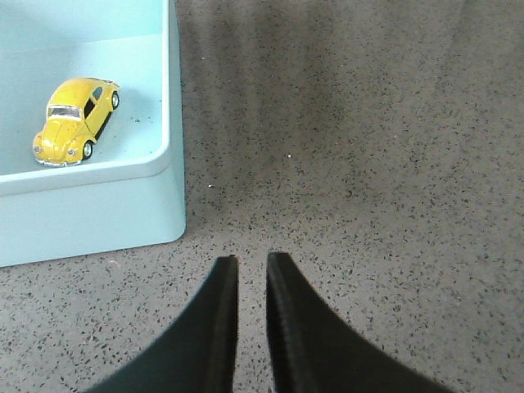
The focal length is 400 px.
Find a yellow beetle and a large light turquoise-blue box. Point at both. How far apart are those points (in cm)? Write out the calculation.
Yellow beetle: pixel (80, 106), depth ≈ 36.1 cm
Large light turquoise-blue box: pixel (117, 201), depth ≈ 25.2 cm
Offset across the image ≈ 10.6 cm
Depth offset = 36.1 - 25.2 = 10.9 cm
Total distance = sqrt(offset across the image^2 + depth offset^2) = sqrt(10.6^2 + 10.9^2) = 15.2 cm
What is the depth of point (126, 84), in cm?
43.7
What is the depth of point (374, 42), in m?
0.465
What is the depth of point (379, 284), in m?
0.282
